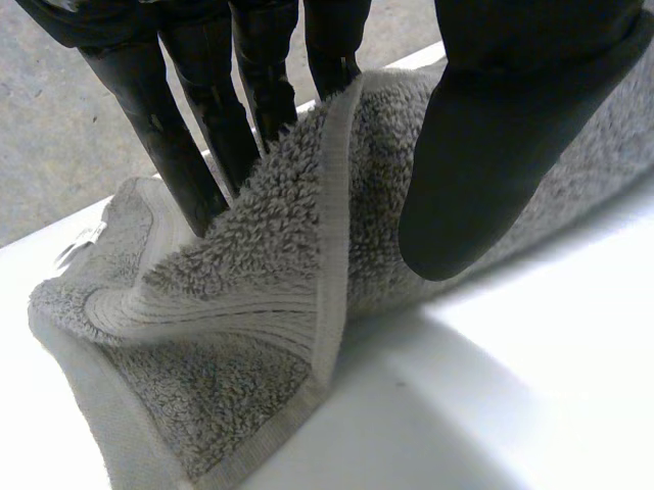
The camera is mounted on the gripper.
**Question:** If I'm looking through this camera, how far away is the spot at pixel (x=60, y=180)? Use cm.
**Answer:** Somewhere near 54.5 cm.

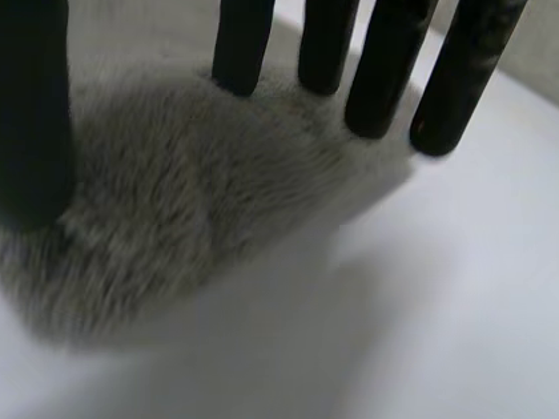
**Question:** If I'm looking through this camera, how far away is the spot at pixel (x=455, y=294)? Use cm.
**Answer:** Somewhere near 21.0 cm.

